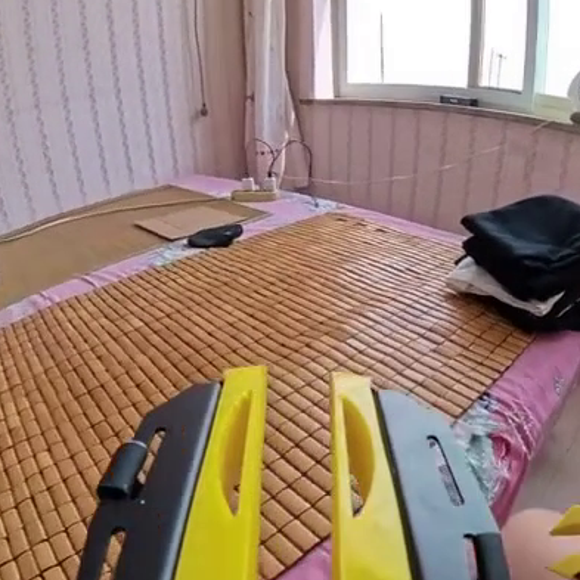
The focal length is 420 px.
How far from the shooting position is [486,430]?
0.593 m

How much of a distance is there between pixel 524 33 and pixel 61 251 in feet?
7.425

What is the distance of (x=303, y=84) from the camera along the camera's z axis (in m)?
2.497

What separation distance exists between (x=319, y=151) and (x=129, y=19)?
139.1cm

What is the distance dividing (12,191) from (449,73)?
236.1 cm

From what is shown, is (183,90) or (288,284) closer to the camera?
(288,284)

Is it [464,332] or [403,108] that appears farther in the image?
[403,108]

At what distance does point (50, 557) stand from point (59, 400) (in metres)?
0.350

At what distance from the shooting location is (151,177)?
8.090 ft

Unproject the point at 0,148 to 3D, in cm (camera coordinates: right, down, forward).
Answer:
(-147.7, -79.1, 181.6)

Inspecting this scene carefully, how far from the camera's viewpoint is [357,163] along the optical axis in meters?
2.407

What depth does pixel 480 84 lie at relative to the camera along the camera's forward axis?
74.54 inches

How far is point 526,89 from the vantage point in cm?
170.7

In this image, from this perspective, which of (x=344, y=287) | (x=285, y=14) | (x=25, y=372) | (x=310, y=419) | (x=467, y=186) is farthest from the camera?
(x=285, y=14)

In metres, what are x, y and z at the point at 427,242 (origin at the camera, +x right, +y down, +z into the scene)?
(0.456, -0.168, 1.353)

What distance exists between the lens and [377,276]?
111.5cm

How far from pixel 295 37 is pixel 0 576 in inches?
111.21

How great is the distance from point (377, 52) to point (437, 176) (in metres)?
0.889

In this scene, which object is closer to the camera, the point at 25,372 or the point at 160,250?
the point at 25,372

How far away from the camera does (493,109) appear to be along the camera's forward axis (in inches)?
69.30

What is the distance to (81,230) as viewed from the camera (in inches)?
68.01

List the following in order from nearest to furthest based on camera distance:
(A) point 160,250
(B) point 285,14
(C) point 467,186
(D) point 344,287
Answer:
(D) point 344,287 → (A) point 160,250 → (C) point 467,186 → (B) point 285,14

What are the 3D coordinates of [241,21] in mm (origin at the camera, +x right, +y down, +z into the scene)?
(-322, -1777, 2463)
